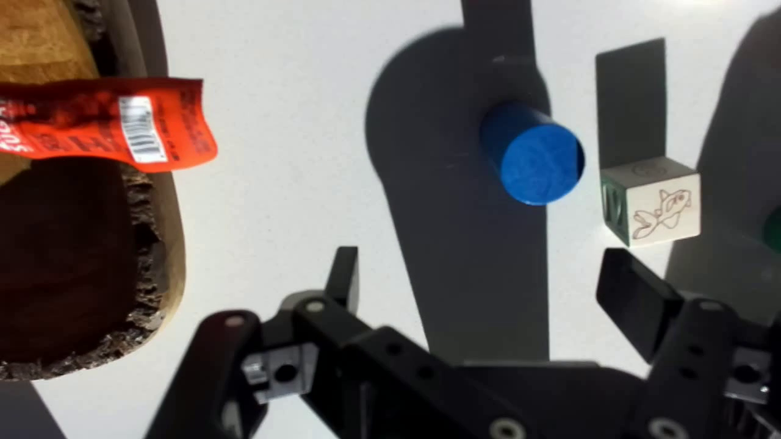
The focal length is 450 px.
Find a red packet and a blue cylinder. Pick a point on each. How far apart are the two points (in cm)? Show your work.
Red packet: at (125, 119), depth ~ 15.0 cm
Blue cylinder: at (532, 148), depth ~ 15.5 cm
Offset across the image ~ 13.8 cm
Depth offset = 15.5 - 15.0 = 0.5 cm
Total distance = sqrt(offset across the image**2 + depth offset**2) = sqrt(13.8**2 + 0.5**2) = 13.8 cm
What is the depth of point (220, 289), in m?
0.252
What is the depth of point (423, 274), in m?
0.243
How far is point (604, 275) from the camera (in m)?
0.159
